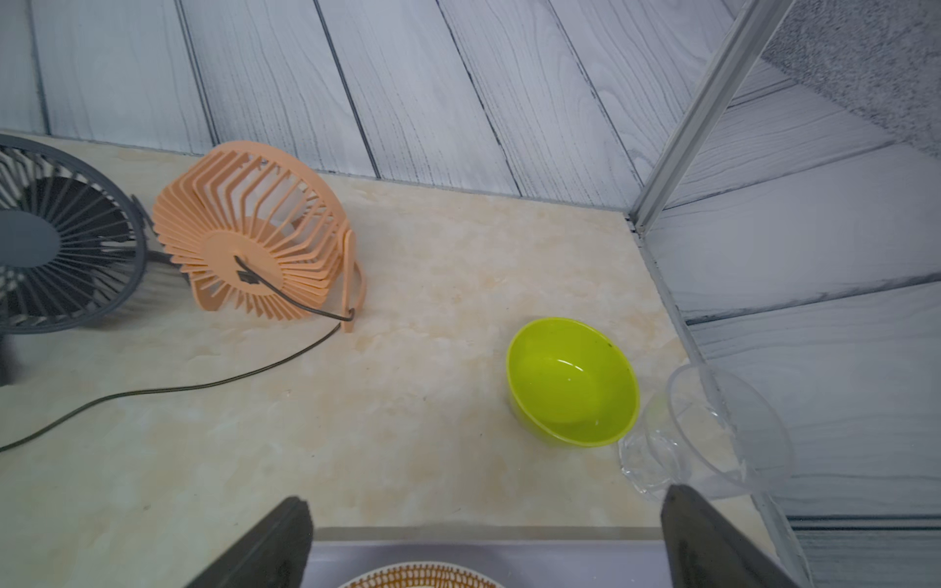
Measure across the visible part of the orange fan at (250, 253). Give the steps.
Physical span ≈ 15.3 cm
Edges: (192, 289), (338, 200)
Span in the image = sqrt((338 - 192)^2 + (289 - 200)^2) = 171 px
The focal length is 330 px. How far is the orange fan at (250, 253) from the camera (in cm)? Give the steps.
Distance from the camera = focal length * physical span / span in the image = 330 * 15.3 / 171 = 29.5 cm
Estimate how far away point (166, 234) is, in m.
0.247
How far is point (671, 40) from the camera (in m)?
0.393
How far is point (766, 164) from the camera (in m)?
0.368
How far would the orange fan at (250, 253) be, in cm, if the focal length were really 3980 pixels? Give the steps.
Distance from the camera = focal length * physical span / span in the image = 3980 * 15.3 / 171 = 356.1 cm
